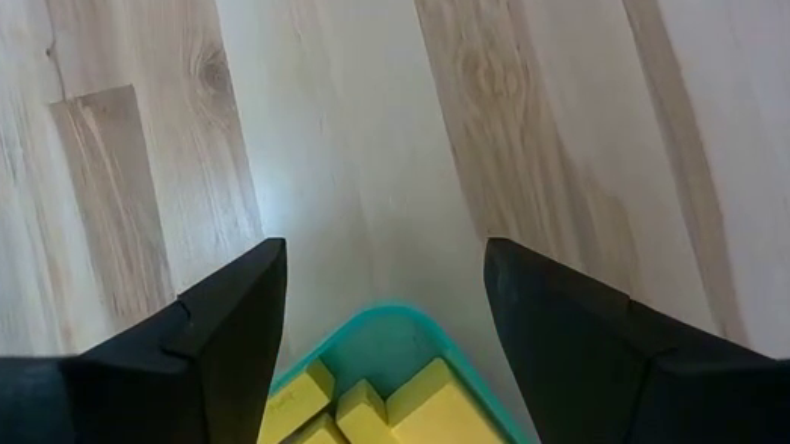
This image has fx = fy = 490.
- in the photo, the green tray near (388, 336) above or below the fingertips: below
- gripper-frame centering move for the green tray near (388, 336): right by 0.9 cm, down by 7.8 cm
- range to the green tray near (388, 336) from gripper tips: 10.9 cm
